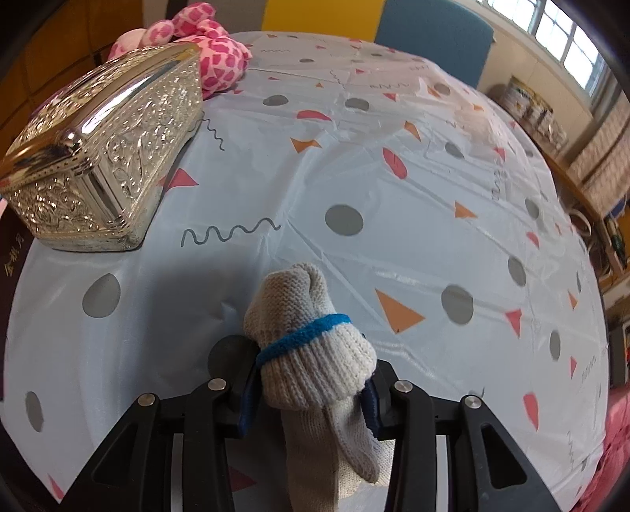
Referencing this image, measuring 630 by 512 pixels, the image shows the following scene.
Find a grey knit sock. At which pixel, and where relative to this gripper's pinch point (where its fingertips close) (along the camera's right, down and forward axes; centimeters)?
(311, 350), offset (-0.1, -1.1, -5.2)

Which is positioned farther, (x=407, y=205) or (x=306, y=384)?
(x=407, y=205)

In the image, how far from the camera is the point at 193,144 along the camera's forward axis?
179 mm

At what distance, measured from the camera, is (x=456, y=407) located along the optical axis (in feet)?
0.219

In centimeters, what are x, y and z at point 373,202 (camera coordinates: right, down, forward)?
(4.9, -5.5, 17.3)

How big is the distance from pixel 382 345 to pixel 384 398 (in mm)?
55

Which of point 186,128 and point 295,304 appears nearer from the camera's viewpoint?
point 295,304

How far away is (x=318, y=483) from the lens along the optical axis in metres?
0.070

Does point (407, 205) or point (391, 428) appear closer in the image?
point (391, 428)

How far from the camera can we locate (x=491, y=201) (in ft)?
0.669

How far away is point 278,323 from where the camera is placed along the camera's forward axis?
0.277ft

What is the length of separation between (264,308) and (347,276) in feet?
0.223

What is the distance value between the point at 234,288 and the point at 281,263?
0.031 meters

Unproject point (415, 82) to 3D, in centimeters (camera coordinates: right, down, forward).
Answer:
(17.8, -32.1, 27.9)

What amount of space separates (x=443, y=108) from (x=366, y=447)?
16.28 inches

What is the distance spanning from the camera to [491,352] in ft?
0.424

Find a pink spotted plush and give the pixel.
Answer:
[212, 67]

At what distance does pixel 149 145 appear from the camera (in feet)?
0.355

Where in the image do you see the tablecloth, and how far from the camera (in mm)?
(393, 197), 179 mm

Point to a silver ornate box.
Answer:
(102, 145)

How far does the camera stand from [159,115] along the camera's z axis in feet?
0.349
